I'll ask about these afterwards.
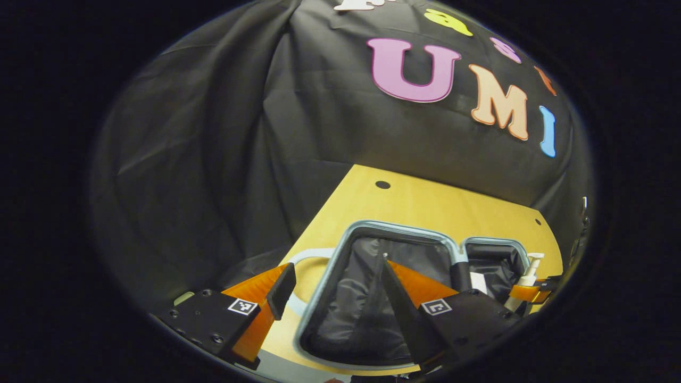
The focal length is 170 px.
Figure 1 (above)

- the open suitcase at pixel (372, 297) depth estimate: 0.212 m
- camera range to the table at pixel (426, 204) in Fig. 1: 0.502 m
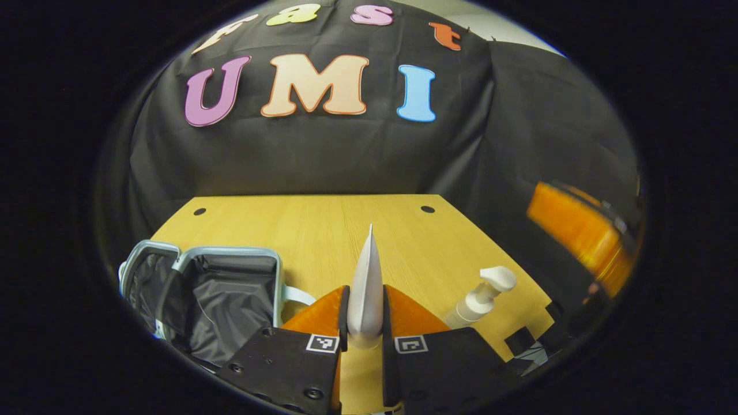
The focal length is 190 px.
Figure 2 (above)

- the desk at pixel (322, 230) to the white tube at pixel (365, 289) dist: 0.407 m
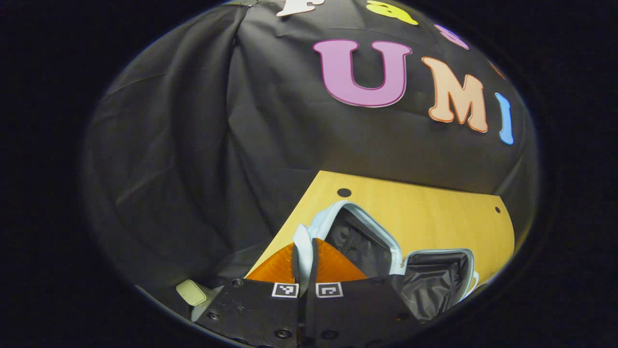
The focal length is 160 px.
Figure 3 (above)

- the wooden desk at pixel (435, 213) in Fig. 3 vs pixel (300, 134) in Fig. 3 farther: pixel (300, 134) in Fig. 3
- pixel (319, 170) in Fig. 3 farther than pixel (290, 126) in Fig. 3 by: 0.096 m
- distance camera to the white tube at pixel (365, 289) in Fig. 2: 0.103 m
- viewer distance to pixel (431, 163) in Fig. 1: 0.611 m
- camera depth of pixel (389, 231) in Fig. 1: 0.310 m
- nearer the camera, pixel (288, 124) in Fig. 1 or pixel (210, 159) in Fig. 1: pixel (210, 159) in Fig. 1
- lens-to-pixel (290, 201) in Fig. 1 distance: 0.856 m
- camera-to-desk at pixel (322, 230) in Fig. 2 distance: 0.491 m
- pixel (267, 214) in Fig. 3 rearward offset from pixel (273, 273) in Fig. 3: 0.833 m
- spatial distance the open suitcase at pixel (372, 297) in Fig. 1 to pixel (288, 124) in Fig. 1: 0.718 m
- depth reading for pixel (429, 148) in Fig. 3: 0.446 m
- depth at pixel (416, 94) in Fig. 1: 0.460 m
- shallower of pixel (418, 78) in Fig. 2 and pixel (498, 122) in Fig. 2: pixel (418, 78) in Fig. 2
